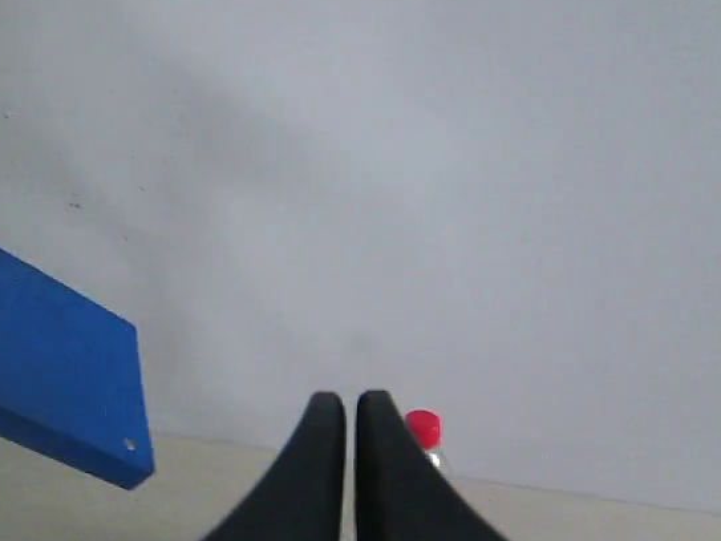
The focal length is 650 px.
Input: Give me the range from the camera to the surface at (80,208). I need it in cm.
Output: In this image, the depth of the surface at (80,208) is roughly 81.9 cm.
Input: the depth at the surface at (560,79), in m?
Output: From the lens, the surface at (560,79) is about 0.651 m away.
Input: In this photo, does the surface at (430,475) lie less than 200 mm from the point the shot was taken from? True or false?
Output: True
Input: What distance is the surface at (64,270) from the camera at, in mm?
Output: Relative to the camera, the surface at (64,270) sits at a depth of 861 mm.
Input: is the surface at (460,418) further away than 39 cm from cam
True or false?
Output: True
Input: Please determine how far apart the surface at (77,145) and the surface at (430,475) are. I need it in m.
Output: The actual distance between the surface at (77,145) and the surface at (430,475) is close to 0.801 m.
